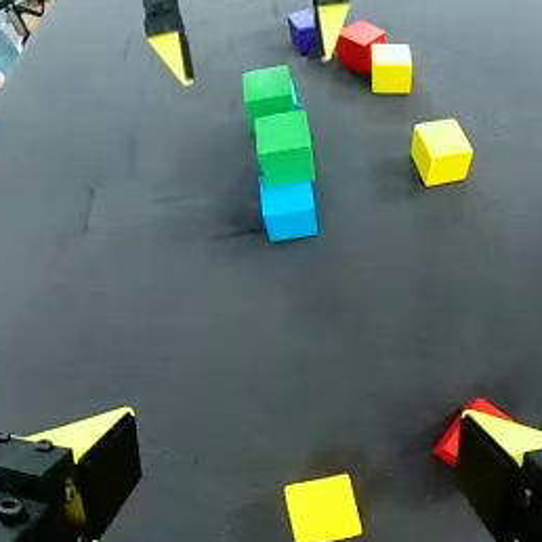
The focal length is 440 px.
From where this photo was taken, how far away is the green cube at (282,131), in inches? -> 9.6 inches.
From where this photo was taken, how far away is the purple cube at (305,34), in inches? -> 13.6 inches.
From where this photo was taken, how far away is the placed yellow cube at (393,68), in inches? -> 12.1 inches.
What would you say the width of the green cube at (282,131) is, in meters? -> 0.031 meters.
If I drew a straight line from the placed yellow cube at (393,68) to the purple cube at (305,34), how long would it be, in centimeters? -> 9.0 centimeters.
